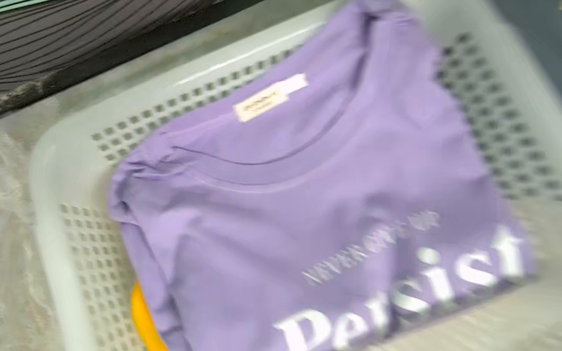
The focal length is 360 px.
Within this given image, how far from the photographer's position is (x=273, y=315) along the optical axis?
0.250 m

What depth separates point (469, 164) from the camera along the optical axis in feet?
1.000

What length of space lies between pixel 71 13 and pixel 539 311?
444 millimetres

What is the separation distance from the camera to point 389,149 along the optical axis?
304mm

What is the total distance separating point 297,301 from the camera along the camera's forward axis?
0.256 meters

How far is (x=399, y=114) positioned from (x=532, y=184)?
96mm

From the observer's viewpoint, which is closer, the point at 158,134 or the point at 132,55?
the point at 158,134

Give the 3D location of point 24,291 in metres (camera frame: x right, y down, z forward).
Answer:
(-0.247, 0.106, 0.299)

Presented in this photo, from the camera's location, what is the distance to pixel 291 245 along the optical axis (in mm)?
277

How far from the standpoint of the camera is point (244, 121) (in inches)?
11.61

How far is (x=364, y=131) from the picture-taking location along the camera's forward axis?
0.993 feet

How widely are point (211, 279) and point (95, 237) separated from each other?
10.1 cm

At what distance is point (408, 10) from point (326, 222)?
0.156m

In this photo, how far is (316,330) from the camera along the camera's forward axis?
252 millimetres

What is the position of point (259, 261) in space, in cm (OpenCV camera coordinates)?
(-1.7, 5.9, 26.5)

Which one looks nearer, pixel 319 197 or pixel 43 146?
pixel 43 146

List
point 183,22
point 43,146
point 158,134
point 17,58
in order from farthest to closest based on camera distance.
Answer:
point 183,22
point 17,58
point 158,134
point 43,146

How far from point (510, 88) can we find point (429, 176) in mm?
73

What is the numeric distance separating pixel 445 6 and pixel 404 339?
0.232m

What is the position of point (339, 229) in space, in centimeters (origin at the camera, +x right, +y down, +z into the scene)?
(4.0, 3.9, 28.7)

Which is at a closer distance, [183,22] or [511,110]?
[511,110]

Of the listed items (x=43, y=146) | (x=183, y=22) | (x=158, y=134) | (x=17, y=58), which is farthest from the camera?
(x=183, y=22)

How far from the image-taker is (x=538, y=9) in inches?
16.86
